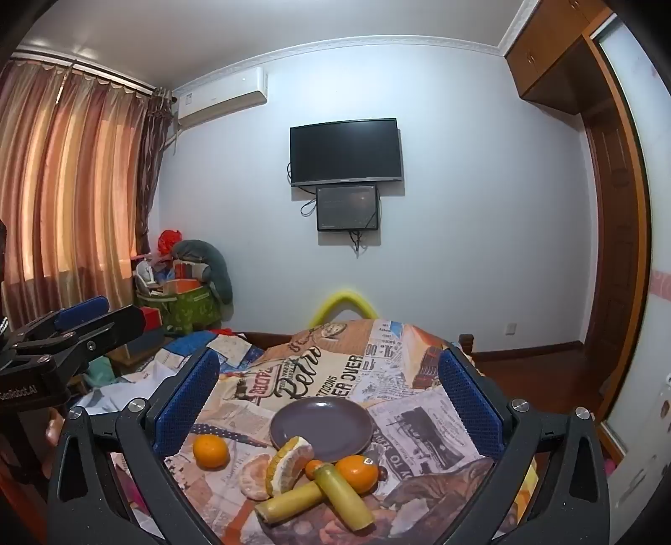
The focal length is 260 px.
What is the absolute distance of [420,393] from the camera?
1.808 ft

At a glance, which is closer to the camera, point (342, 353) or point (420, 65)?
point (342, 353)

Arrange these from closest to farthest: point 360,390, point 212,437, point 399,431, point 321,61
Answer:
point 212,437 → point 399,431 → point 360,390 → point 321,61

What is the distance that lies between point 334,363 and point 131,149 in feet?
7.569

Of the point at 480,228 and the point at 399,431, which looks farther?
the point at 480,228

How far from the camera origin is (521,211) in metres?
1.415

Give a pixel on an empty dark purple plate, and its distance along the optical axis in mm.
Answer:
[321,427], 449 mm

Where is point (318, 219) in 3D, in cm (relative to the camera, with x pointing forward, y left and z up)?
(164.4, 5.9, 38.1)

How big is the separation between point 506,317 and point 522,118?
1.546 meters

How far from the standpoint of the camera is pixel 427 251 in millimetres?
1611

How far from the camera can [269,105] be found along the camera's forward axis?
1.645m

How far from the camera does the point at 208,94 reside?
5.166 feet

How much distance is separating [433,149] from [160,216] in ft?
7.607

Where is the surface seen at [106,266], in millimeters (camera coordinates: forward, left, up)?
(1370, 1608, 86)

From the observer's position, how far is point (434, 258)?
63.34 inches

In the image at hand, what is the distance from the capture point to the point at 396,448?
14.64 inches

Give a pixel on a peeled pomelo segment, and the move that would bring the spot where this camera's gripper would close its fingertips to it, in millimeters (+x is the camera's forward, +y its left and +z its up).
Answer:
(254, 475), offset (166, 112, -260)

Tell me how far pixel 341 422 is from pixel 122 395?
0.808 metres

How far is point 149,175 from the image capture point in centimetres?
175.2
